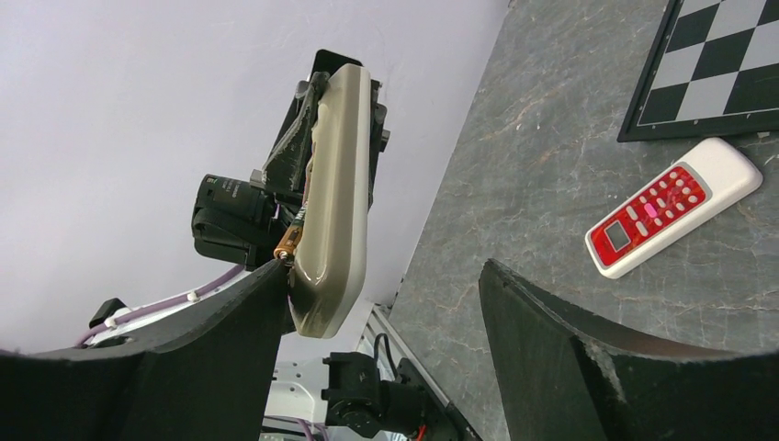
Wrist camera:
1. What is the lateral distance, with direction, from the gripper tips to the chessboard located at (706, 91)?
Around 0.26 metres right.
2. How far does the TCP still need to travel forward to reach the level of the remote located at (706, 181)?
About 0.13 metres along the axis.
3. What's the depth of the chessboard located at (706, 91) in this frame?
The depth is 0.31 metres.
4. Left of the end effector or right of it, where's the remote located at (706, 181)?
Pretty sure it's right.
